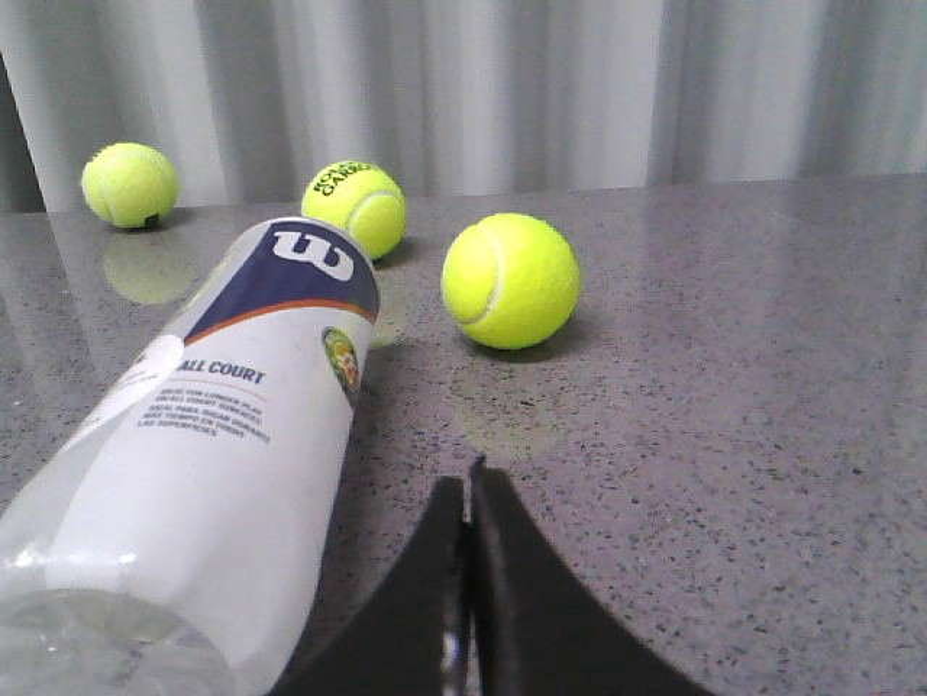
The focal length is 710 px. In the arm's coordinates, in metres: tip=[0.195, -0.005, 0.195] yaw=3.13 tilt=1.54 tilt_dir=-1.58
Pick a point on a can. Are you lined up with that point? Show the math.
Can: pixel (219, 451)
Where the gripper would land if lowered vertically: below the image
Gap right in the image: about -0.060 m
Gap up in the image: about 0.049 m
Image right, in the arm's axes = (cos(yaw), sin(yaw)) = (cos(3.13), sin(3.13)) = (-1.000, 0.012)
Image up, in the arm's axes = (-sin(yaw), cos(yaw)) = (-0.012, -1.000)
Move = gap right * image right + gap up * image up = -0.060 * (-1.000, 0.012) + 0.049 * (-0.012, -1.000) = (0.059, -0.050) m
New position = tip + move = (0.195, -0.005) + (0.059, -0.050) = (0.254, -0.055) m
Length of the move = sqrt(0.059^2 + (-0.050)^2) = 0.077 m
Lined up (within 0.02 m)? 0.077 >= 0.02, so no
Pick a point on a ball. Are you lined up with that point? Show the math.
Ball: pixel (510, 283)
Where the gripper would land if lowered vertically: below the image
Gap right in the image: about 0.018 m
Gap up in the image: about 0.201 m
Image right, in the arm's axes = (cos(yaw), sin(yaw)) = (cos(3.13), sin(3.13)) = (-1.000, 0.012)
Image up, in the arm's axes = (-sin(yaw), cos(yaw)) = (-0.012, -1.000)
Move = gap right * image right + gap up * image up = 0.018 * (-1.000, 0.012) + 0.201 * (-0.012, -1.000) = (-0.020, -0.201) m
New position = tip + move = (0.195, -0.005) + (-0.020, -0.201) = (0.175, -0.206) m
Length of the move = sqrt((-0.020)^2 + (-0.201)^2) = 0.202 m
Lined up (within 0.02 m)? 0.202 >= 0.02, so no
